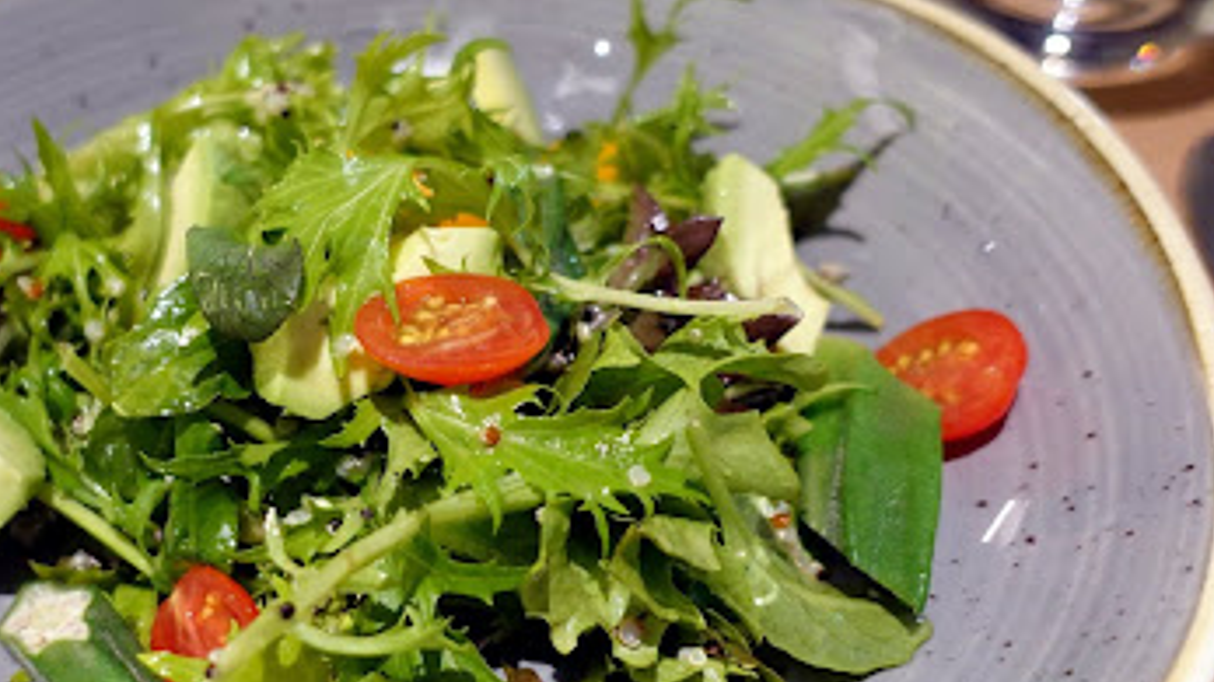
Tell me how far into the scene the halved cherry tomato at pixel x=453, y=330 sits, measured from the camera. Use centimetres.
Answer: 29.5 cm
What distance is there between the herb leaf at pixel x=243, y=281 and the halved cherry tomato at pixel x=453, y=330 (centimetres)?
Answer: 3.4 cm
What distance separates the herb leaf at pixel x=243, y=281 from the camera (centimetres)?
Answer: 29.2 cm
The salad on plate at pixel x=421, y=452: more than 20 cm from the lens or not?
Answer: yes
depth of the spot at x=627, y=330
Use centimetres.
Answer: 30.5 cm
